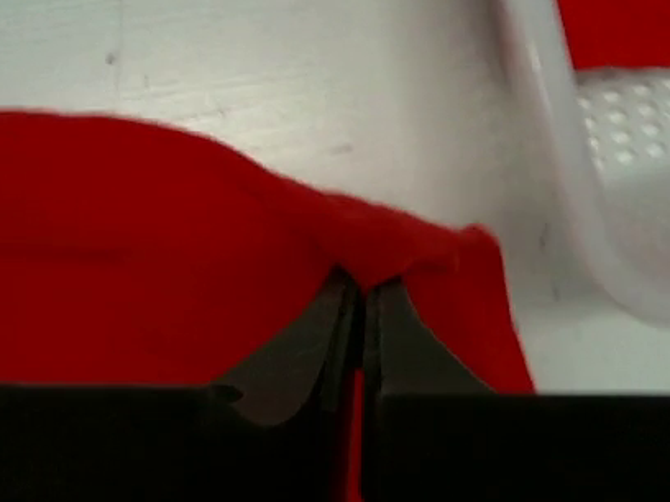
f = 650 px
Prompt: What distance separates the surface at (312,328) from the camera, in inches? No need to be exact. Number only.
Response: 4

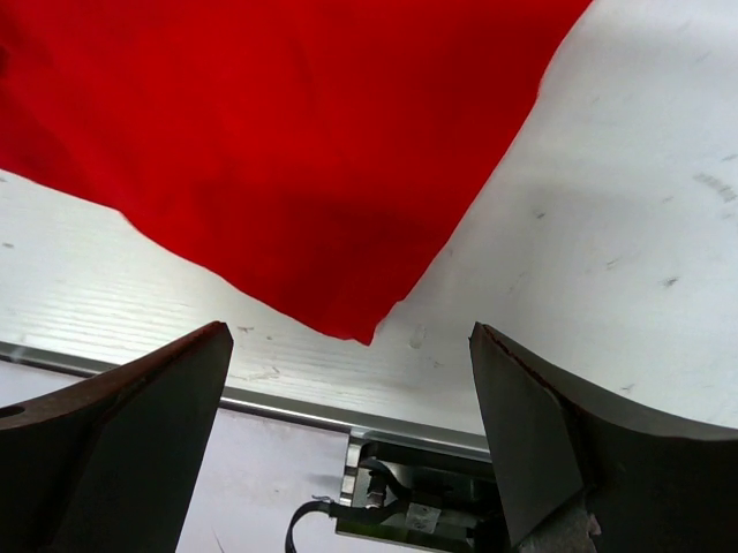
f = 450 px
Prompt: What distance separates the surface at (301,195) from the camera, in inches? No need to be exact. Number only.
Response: 6

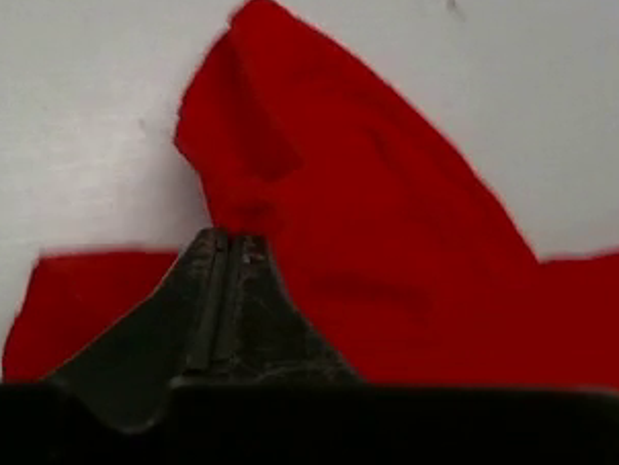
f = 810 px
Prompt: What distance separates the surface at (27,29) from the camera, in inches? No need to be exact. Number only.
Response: 11

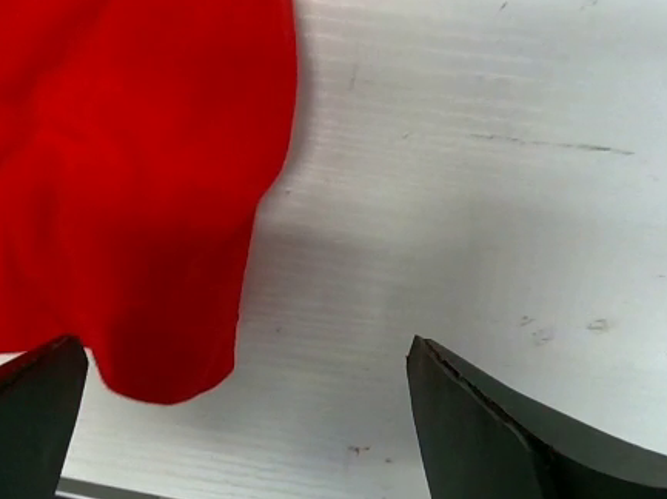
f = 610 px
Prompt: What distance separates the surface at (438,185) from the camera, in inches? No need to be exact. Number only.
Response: 6

